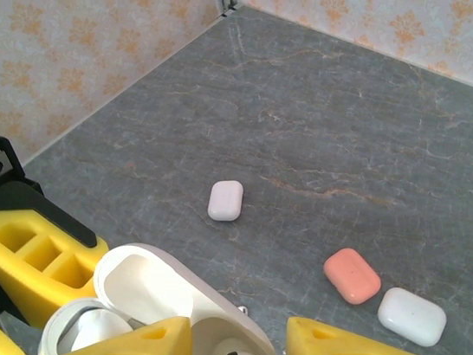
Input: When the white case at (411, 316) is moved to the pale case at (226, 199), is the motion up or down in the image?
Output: up
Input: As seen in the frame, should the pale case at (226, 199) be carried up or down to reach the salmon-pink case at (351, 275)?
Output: down
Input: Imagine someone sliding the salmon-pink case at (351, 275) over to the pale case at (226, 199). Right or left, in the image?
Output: left
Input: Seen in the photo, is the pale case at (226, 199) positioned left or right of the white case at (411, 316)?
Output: left
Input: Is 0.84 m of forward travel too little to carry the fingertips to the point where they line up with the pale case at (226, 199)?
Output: no
